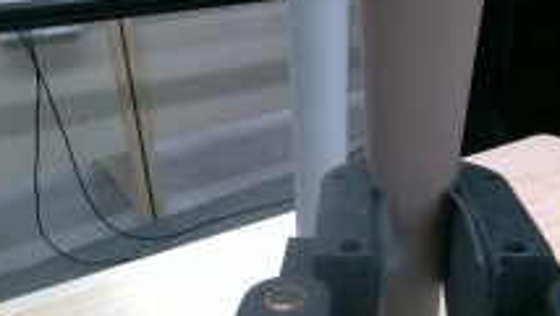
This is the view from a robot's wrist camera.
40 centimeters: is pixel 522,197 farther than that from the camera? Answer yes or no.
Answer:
Yes.
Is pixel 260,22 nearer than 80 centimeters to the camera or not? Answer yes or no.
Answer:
No.
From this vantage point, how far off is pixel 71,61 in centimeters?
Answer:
The camera is 149.8 centimeters from pixel 71,61.
